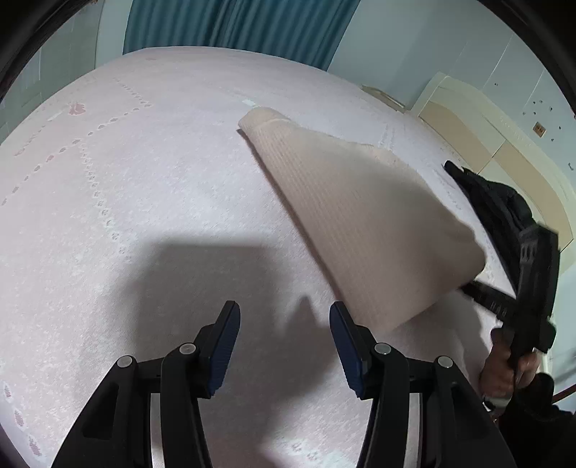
Give me the range from the camera to pixel (234, 120). Answer in a sentence.
Answer: The depth at pixel (234, 120) is 30.2 cm.
Give me the range from the camera to pixel (324, 398). Answer in a sentence.
Answer: The depth at pixel (324, 398) is 12.7 cm.
Give me the range from the camera to pixel (185, 91). Answer in a sentence.
Answer: The depth at pixel (185, 91) is 33.3 cm.
Give me the range from the camera to pixel (440, 185). Answer in a sentence.
Answer: The depth at pixel (440, 185) is 49.2 cm.
Give me the range from the camera to pixel (150, 339). Answer in a sentence.
Answer: The depth at pixel (150, 339) is 11.6 cm.
Give me the range from the camera to pixel (433, 137). Answer in a sentence.
Answer: The depth at pixel (433, 137) is 110.7 cm.
